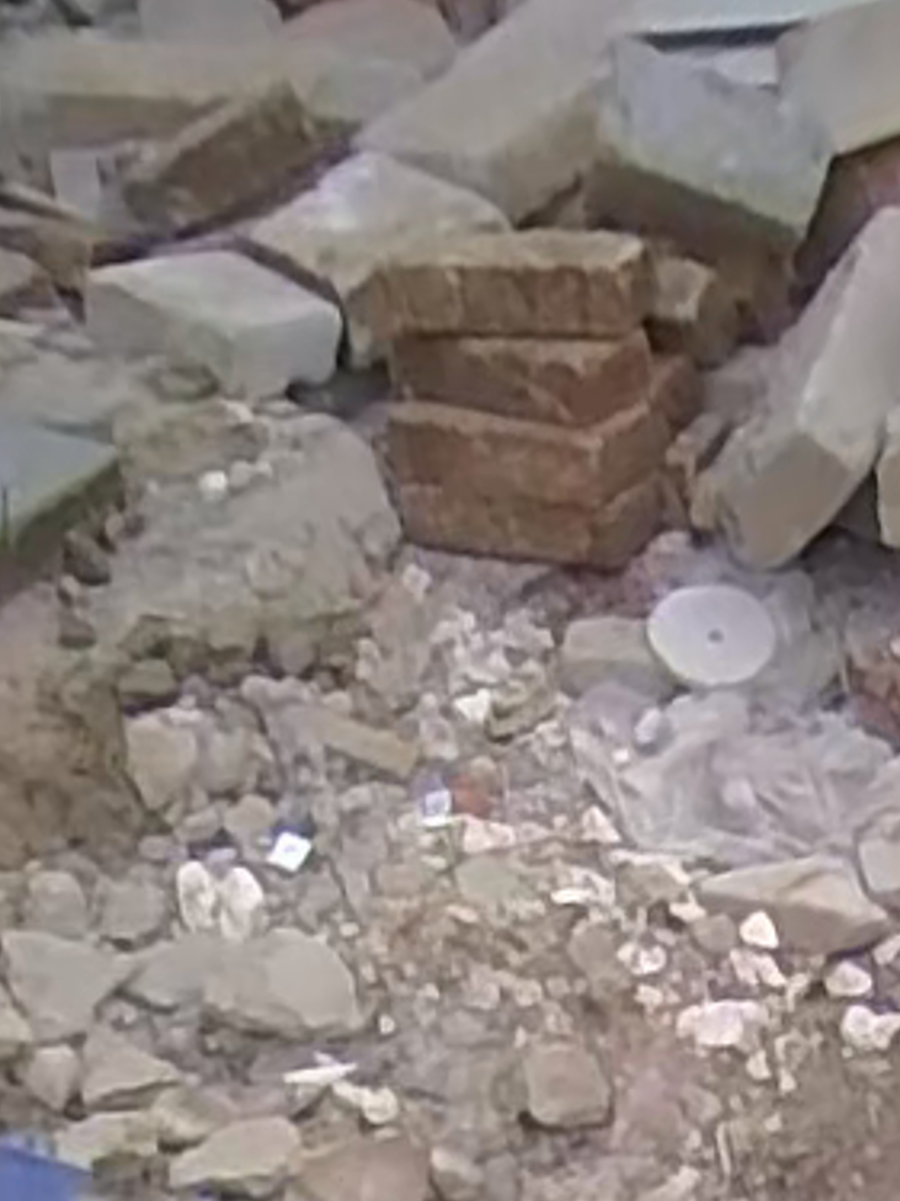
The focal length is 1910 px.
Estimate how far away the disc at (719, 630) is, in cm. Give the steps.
Edge pixels: (646, 636), (777, 636)
Real size ≈ 10.5 cm
Size in pixels = 777 - 646 = 131 px
Distance from the camera = focal length × real size / size in pixels = 1910 × 10.5 / 131 = 153.1 cm
